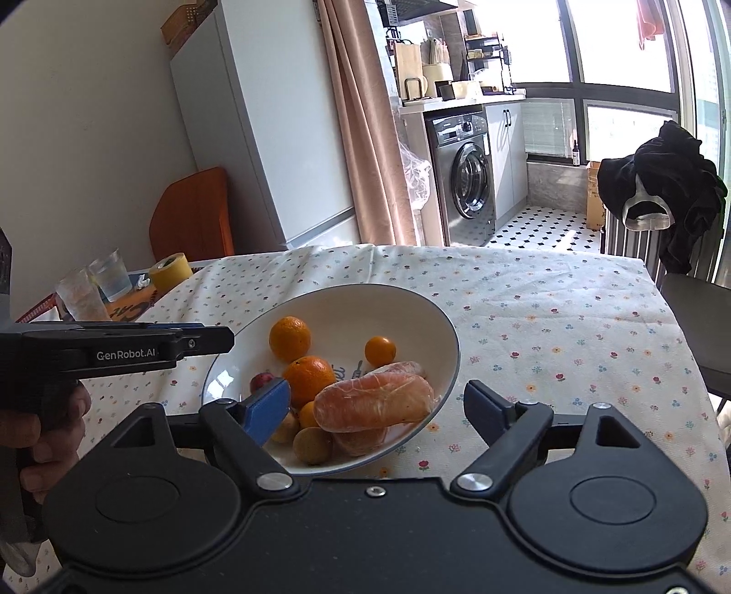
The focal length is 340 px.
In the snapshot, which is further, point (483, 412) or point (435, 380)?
point (435, 380)

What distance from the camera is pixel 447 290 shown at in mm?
375

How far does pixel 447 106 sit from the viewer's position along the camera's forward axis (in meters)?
1.461

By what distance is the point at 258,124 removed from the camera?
0.883 meters

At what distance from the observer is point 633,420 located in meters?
0.181

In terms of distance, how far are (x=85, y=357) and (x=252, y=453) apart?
0.347ft

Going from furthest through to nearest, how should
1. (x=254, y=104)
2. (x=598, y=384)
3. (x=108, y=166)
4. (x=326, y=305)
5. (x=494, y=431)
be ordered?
(x=108, y=166), (x=254, y=104), (x=326, y=305), (x=598, y=384), (x=494, y=431)

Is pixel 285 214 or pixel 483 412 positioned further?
pixel 285 214

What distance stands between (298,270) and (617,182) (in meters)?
0.970

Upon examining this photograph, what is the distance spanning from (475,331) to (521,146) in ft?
8.078

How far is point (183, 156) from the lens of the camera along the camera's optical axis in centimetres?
117.9

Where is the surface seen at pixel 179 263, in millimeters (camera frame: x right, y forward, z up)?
(-353, 542, 69)

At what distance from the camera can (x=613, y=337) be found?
0.816 feet

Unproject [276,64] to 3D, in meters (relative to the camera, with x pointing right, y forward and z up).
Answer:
(-0.313, 0.851, 0.747)

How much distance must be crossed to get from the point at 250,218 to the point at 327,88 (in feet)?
1.750

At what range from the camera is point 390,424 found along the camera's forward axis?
0.191 meters

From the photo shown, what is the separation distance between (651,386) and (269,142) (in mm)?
1065

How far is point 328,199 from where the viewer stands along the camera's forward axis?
115.6 cm

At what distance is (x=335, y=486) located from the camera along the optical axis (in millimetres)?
56

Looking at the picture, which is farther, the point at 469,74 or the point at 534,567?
the point at 469,74

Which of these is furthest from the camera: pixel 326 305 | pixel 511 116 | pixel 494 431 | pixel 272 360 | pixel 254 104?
pixel 511 116

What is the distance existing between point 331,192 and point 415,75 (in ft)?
2.809

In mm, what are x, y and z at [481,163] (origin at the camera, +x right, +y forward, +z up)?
(617, 1808, 804)
